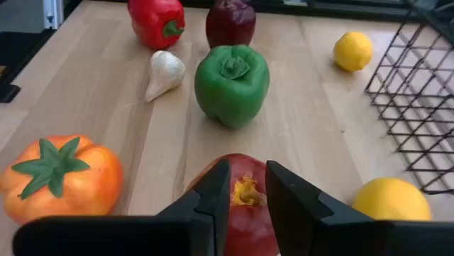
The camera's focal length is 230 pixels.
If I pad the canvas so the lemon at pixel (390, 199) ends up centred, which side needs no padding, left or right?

left

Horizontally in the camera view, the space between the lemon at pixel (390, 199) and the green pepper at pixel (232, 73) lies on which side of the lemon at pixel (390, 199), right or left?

left

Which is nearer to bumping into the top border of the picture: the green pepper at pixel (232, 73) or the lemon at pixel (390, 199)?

the green pepper

